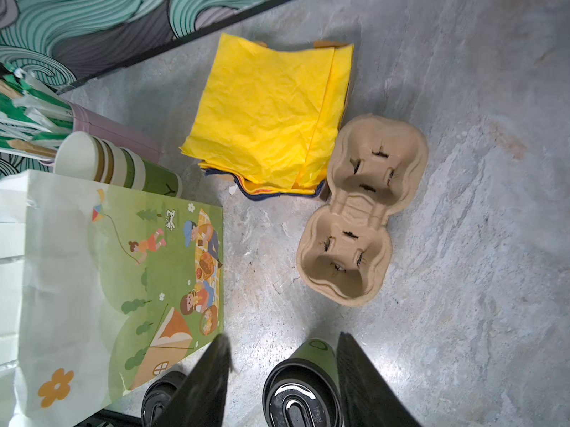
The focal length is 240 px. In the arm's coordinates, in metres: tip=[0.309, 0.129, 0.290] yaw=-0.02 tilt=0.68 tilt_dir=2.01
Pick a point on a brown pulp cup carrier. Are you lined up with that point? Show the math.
Brown pulp cup carrier: at (379, 156)
Spot straight below the gripper: (338, 279)
Gap right in the picture: about 0.056 m
Gap up in the picture: about 0.149 m
Picture right, in the arm's axes = (cos(yaw), sin(yaw)) = (cos(-0.02), sin(-0.02)) = (1.000, -0.020)
Picture up, in the arm's axes = (-sin(yaw), cos(yaw)) = (0.020, 1.000)
Move = gap right * picture right + gap up * picture up = 0.056 * (1.000, -0.020) + 0.149 * (0.020, 1.000) = (0.059, 0.148) m
New position = tip + move = (0.309, 0.129) + (0.059, 0.148) = (0.368, 0.277) m
Length of the move = sqrt(0.059^2 + 0.148^2) = 0.159 m
Lined up (within 0.02 m)? 0.159 >= 0.02, so no
